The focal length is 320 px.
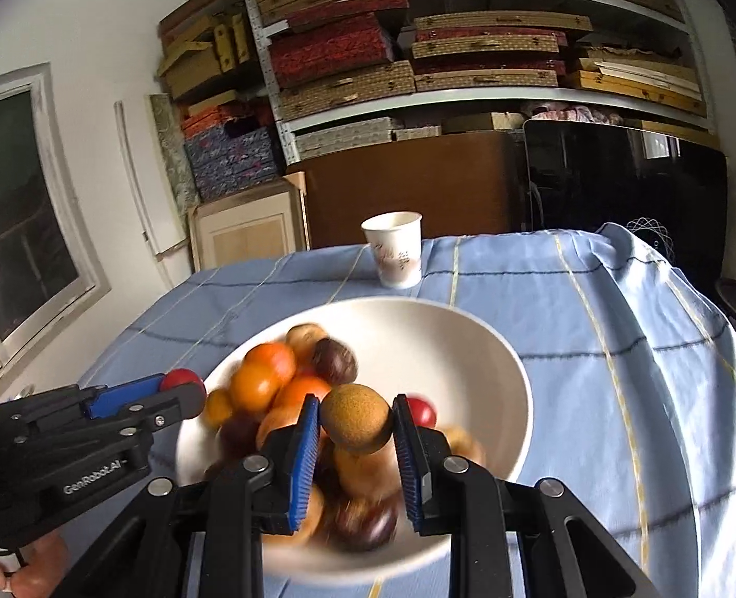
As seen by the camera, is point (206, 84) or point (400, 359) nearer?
point (400, 359)

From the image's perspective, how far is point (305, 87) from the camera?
3.449ft

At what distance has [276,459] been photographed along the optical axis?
79 mm

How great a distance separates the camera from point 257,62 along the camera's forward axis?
1139 mm

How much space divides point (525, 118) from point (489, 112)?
0.490 feet

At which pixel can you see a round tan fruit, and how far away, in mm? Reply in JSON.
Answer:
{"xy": [356, 418], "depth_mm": 105}

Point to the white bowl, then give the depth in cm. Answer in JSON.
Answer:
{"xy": [491, 364], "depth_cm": 22.5}

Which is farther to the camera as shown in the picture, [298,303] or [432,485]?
[298,303]

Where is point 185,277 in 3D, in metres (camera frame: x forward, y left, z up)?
(1.466, 0.936, 0.126)

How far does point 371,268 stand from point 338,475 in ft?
1.137

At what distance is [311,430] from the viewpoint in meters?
0.099

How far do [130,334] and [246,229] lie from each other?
0.967 meters

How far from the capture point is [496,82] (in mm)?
889

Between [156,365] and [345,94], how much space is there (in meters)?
1.120

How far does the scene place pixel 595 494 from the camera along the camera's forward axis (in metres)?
0.134

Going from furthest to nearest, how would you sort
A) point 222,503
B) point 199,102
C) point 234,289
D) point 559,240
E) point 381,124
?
point 199,102 → point 381,124 → point 234,289 → point 559,240 → point 222,503

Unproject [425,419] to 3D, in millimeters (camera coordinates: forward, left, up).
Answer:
(186, -36, -74)

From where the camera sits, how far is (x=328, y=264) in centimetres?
51.7

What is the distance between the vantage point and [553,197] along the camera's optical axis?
928mm

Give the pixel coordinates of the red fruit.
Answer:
(179,379)
